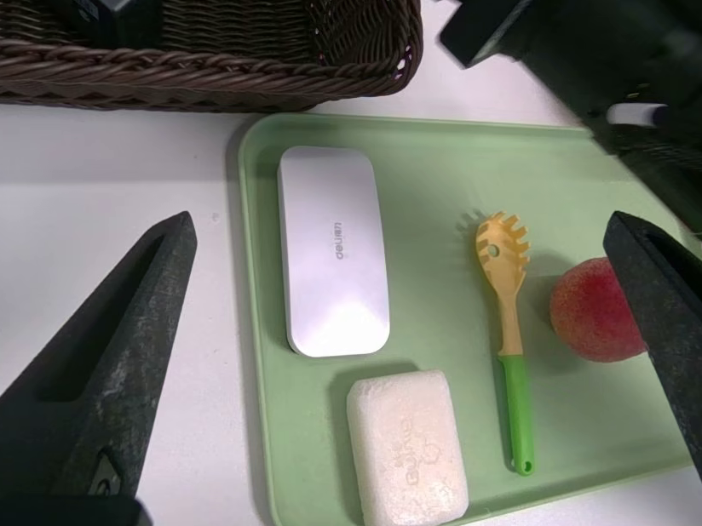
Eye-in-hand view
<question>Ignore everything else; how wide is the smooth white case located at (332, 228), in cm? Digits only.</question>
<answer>6</answer>
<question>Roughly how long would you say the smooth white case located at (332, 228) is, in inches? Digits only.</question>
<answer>5</answer>
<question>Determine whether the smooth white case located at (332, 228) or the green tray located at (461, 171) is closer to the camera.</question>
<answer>smooth white case</answer>
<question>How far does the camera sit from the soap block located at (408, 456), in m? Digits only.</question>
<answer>0.31</answer>
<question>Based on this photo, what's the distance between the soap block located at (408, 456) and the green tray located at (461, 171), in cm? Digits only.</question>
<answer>21</answer>
